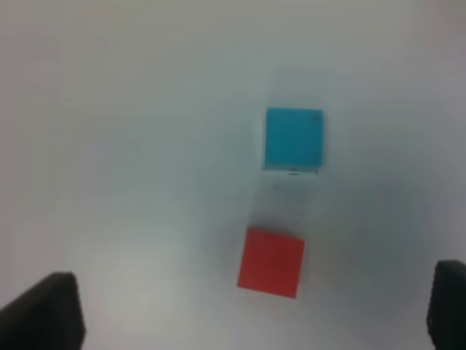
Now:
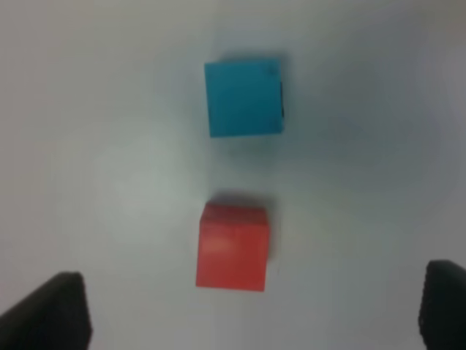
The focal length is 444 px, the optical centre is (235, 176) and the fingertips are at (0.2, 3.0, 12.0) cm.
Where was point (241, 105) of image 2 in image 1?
[290, 141]
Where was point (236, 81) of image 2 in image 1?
[288, 123]
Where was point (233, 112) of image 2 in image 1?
[284, 146]
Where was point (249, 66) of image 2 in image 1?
[299, 113]
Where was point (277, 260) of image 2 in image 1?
[308, 279]
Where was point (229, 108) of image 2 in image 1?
[281, 142]
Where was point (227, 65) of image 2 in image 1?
[283, 110]
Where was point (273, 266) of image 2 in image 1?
[305, 284]
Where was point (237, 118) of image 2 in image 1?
[287, 151]
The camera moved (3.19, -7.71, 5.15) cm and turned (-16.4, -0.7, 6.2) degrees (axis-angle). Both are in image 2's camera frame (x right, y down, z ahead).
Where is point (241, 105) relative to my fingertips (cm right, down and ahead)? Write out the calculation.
In image 1: (290, 141)
Lens distortion: small
Corrected for the turn = (290, 141) rotated by (16.4, 0.7, -6.2) degrees = (288, 0)
Shift in y = 0 − 105 = -105 px
Pixels from centre = 0 − 176 = -176 px
Depth = (focal length × move down − pixels from centre × move ahead) ÷ shift = (444 × (-7.71) − (-176) × 5.15) ÷ (-105) = (-3423.24 − (-906.4)) ÷ (-105) = -2516.84 ÷ (-105) = 24.0 cm
Right of the camera = (x − centre x) × depth ÷ focal length = (241 − 235) × 24.0 ÷ 444 = 0.3 cm
Down from the camera = (y − centre y) × depth ÷ focal length = (105 − 176) × 24.0 ÷ 444 = -3.8 cm
Offset = (right, down, depth) − fingertips = (0.3, -3.8, 24.0) − (0.2, 3.0, 12.0) = (0.1, -6.8, 12.0) cm
Between the fingers? no
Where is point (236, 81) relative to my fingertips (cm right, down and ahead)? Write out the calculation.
In image 1: (288, 123)
Lens distortion: small
Corrected for the turn = (288, 123) rotated by (16.4, 0.7, -6.2) degrees = (284, -21)
Shift in y = -21 − 81 = -102 px
Pixels from centre = -21 − 176 = -197 px
Depth = (focal length × move down − pixels from centre × move ahead) ÷ shift = (444 × (-7.71) − (-197) × 5.15) ÷ (-102) = (-3423.24 − (-1014.55)) ÷ (-102) = -2408.69 ÷ (-102) = 23.6 cm
Right of the camera = (x − centre x) × depth ÷ focal length = (236 − 235) × 23.6 ÷ 444 = 0.1 cm
Down from the camera = (y − centre y) × depth ÷ focal length = (81 − 176) × 23.6 ÷ 444 = -5.0 cm
Offset = (right, down, depth) − fingertips = (0.1, -5.0, 23.6) − (0.2, 3.0, 12.0) = (-0.1, -8.0, 11.6) cm
Between the fingers? no
